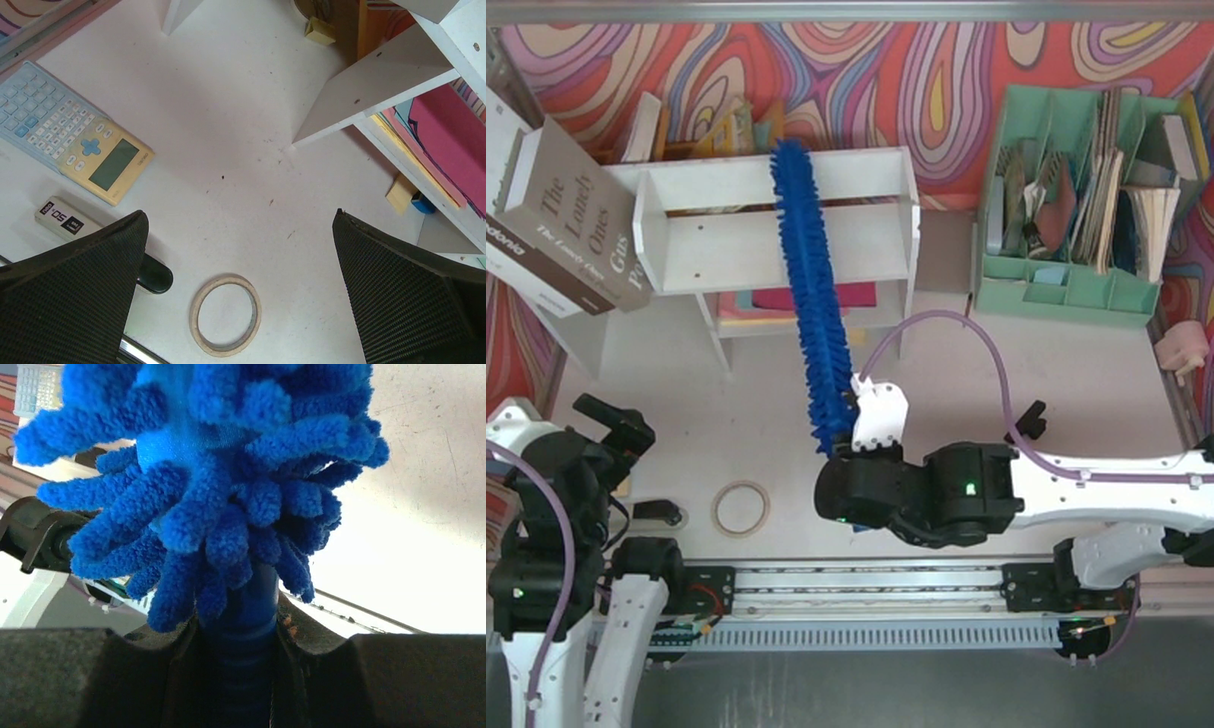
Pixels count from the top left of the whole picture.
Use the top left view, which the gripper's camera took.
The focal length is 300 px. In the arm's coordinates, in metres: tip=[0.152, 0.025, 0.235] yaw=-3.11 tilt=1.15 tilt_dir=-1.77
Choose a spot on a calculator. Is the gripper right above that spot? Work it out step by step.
Calculator: at (76, 133)
Spot straight below the gripper: (152, 234)
Offset right in the picture ≈ -0.089 m
Offset up in the picture ≈ 0.105 m
Picture right, in the arm's axes = (cos(yaw), sin(yaw)) = (cos(-3.11), sin(-3.11)) = (-1.000, -0.032)
Picture up, in the arm's axes = (-sin(yaw), cos(yaw)) = (0.032, -1.000)
Move = offset right × picture right + offset up × picture up = -0.089 × (-1.000, -0.032) + 0.105 × (0.032, -1.000) = (0.092, -0.102) m
Target = tip + move = (0.152, 0.025) + (0.092, -0.102) = (0.244, -0.077) m
Distance to move = √(0.092² + (-0.102)²) = 0.137 m
Lined up (within 0.02 m)? 0.137 ≥ 0.02, so no
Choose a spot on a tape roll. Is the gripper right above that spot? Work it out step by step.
Tape roll: at (225, 315)
Spot straight below the gripper: (152, 234)
Offset right in the picture ≈ 0.095 m
Offset up in the picture ≈ -0.098 m
Picture right, in the arm's axes = (cos(yaw), sin(yaw)) = (cos(-3.11), sin(-3.11)) = (-1.000, -0.032)
Picture up, in the arm's axes = (-sin(yaw), cos(yaw)) = (0.032, -1.000)
Move = offset right × picture right + offset up × picture up = 0.095 × (-1.000, -0.032) + (-0.098) × (0.032, -1.000) = (-0.098, 0.095) m
Target = tip + move = (0.152, 0.025) + (-0.098, 0.095) = (0.054, 0.120) m
Distance to move = √((-0.098)² + 0.095²) = 0.136 m
Lined up (within 0.02 m)? 0.136 ≥ 0.02, so no
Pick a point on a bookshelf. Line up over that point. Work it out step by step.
Bookshelf: at (364, 83)
Spot straight below the gripper: (152, 234)
Offset right in the picture ≈ 0.235 m
Offset up in the picture ≈ 0.193 m
Picture right, in the arm's axes = (cos(yaw), sin(yaw)) = (cos(-3.11), sin(-3.11)) = (-1.000, -0.032)
Picture up, in the arm's axes = (-sin(yaw), cos(yaw)) = (0.032, -1.000)
Move = offset right × picture right + offset up × picture up = 0.235 × (-1.000, -0.032) + 0.193 × (0.032, -1.000) = (-0.229, -0.201) m
Target = tip + move = (0.152, 0.025) + (-0.229, -0.201) = (-0.077, -0.176) m
Distance to move = √((-0.229)² + (-0.201)²) = 0.305 m
Lined up already (within 0.02 m)? 0.305 ≥ 0.02, so no
